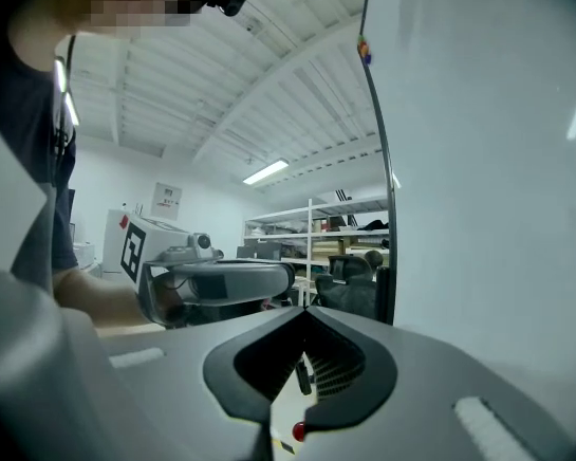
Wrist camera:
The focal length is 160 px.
Operator: How far does the spot at pixel x=366, y=133 lie from the point of view of this shot in m?
Robot: 1.92
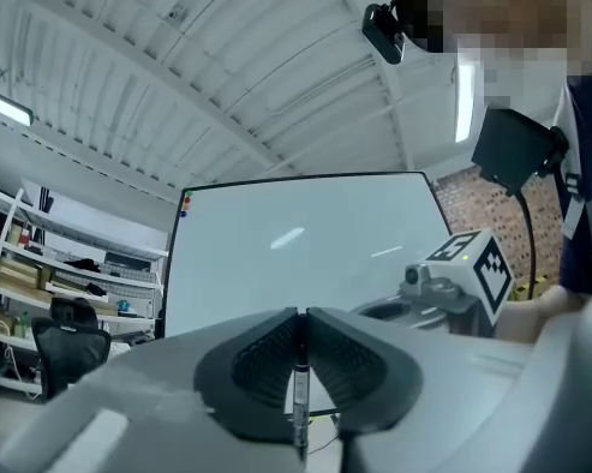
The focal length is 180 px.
Operator: How far does the spot at pixel x=287, y=89 lie from the point of view of this shot in m?
Robot: 1.28
